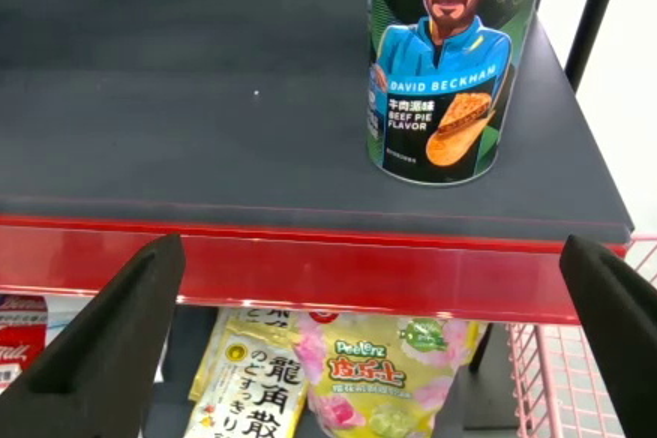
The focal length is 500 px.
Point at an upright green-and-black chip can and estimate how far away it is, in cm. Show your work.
Location: (444, 87)
Edges: (369, 88), (510, 92)
Size in pixels = sqrt((510 - 369)^2 + (92 - 88)^2) = 141 px
True size: about 5.9 cm
Distance from the camera = focal length * true size / size in pixels = 500 * 5.9 / 141 = 20.9 cm
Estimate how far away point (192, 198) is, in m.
0.23
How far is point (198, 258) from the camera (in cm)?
22.9
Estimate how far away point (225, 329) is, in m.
0.65
